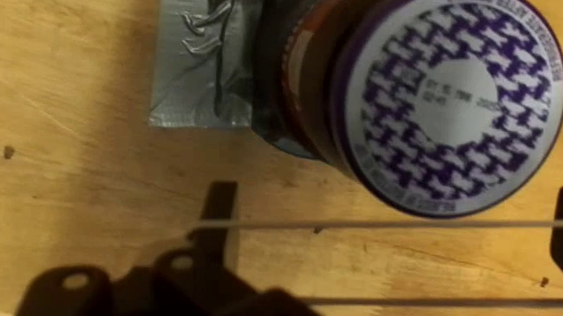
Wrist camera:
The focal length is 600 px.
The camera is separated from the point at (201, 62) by 10.9 inches.
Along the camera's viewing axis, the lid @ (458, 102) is 6.2 inches out.
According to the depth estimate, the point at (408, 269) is 13.0 inches from the camera.
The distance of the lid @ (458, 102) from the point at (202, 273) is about 3.3 inches.
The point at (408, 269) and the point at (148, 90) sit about 6.7 inches from each other.
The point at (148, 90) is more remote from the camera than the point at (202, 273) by 6.4 inches.
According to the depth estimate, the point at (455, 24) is 6.0 inches from the camera.
